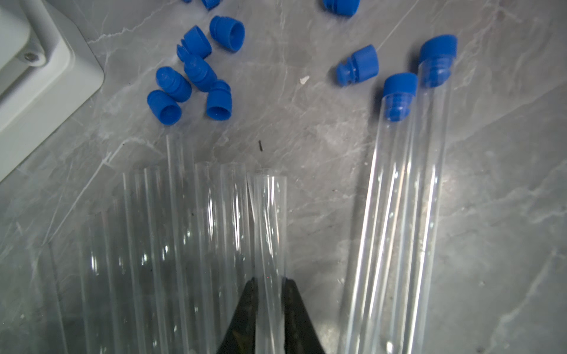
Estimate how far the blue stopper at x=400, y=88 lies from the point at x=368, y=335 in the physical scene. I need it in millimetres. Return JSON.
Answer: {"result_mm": 111}
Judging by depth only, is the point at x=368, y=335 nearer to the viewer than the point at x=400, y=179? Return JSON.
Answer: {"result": true}
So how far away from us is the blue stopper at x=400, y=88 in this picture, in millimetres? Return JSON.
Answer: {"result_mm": 102}
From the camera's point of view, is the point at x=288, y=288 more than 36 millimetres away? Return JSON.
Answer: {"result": true}
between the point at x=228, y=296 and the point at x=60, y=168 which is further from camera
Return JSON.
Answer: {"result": "point at x=60, y=168"}
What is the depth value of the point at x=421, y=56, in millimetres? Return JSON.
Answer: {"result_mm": 108}
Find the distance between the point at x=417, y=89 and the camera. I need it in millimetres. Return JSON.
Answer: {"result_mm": 112}
